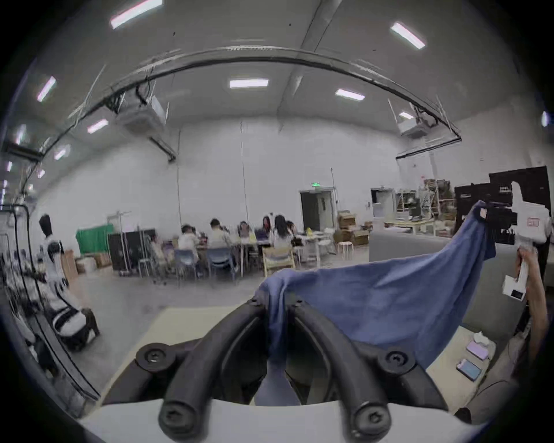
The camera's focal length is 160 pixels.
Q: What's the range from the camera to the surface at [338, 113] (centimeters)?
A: ~608.9 centimeters.
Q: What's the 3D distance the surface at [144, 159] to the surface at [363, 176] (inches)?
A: ~391.2 inches.
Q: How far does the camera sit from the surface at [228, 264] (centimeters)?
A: ~315.2 centimeters.
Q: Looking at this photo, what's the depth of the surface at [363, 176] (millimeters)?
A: ~6995 millimeters.
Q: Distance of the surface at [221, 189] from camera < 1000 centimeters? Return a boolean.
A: True
